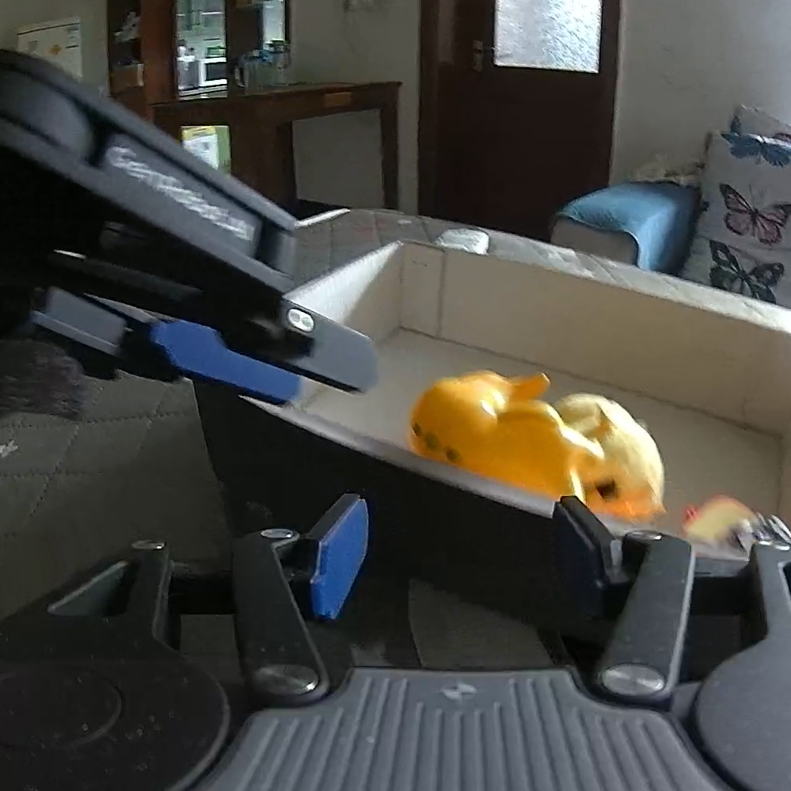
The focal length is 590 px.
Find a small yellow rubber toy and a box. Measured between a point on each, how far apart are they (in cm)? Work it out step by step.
Small yellow rubber toy: at (483, 423), depth ≈ 20.6 cm
Box: at (734, 397), depth ≈ 33.0 cm
Gap across the image ≈ 15.7 cm
Depth gap = 33.0 - 20.6 = 12.4 cm
Distance = √(gap across the image² + depth gap²) = √(15.7² + 12.4²) = 20.0 cm
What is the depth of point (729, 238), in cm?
140.9
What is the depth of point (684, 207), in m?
1.46
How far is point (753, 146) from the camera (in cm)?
136.2
